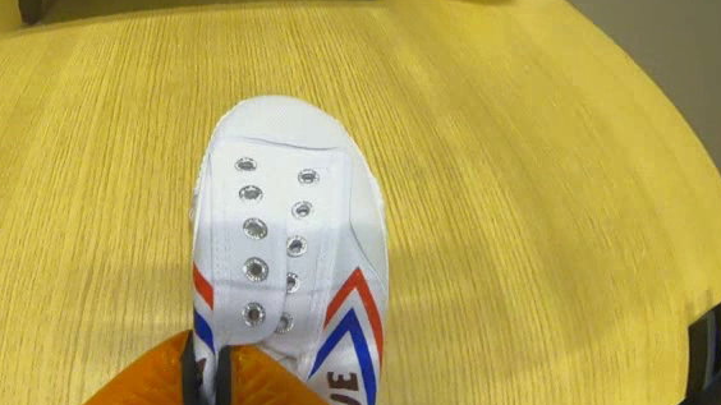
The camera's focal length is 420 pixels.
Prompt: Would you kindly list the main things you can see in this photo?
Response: A white shoe, a yellowish wood-grain surface, orange gripper fingers and some dark objects at the edges are in view.

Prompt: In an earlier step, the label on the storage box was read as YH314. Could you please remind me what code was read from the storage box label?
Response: YH314

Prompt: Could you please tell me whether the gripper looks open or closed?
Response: Nearly closed

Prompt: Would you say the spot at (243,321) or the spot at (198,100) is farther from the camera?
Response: the spot at (198,100)

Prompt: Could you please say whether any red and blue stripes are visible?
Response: Yes, red and blue stripes are visible.

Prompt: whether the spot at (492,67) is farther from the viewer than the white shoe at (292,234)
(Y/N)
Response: Y

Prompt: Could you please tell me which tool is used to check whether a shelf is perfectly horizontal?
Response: A spirit level

